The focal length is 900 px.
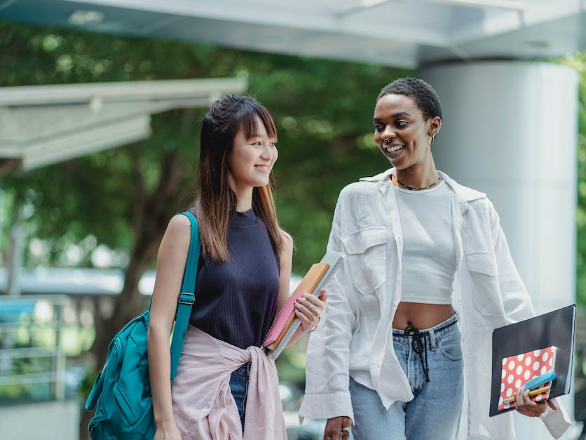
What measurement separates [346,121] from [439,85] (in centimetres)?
296

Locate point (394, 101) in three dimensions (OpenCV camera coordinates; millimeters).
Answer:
(396, -463, 3528)

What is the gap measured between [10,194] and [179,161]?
2.49 meters

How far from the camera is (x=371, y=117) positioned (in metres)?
11.1

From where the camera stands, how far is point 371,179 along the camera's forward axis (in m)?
3.71

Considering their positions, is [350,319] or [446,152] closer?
[350,319]

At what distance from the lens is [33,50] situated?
10.4 meters

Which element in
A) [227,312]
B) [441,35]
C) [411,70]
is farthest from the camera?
[411,70]

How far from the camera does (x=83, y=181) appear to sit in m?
13.5

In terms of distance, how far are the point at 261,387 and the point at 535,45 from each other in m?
5.32

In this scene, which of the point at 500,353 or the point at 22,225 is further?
the point at 22,225

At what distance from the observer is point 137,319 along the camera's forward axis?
3189 mm

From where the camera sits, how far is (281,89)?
11041 millimetres

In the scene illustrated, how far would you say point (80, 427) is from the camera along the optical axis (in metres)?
13.5

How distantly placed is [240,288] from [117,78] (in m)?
8.23

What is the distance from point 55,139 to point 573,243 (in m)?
4.82

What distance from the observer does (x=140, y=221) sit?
45.4 feet

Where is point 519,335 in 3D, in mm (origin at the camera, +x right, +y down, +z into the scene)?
(851, 435, 3395)

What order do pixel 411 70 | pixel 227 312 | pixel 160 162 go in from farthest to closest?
1. pixel 160 162
2. pixel 411 70
3. pixel 227 312

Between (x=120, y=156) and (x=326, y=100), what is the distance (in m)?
3.94

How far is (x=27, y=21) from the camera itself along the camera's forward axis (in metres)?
7.04

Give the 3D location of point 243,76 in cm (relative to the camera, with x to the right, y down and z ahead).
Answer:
(-61, -176, 1115)

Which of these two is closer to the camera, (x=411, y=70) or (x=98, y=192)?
(x=411, y=70)
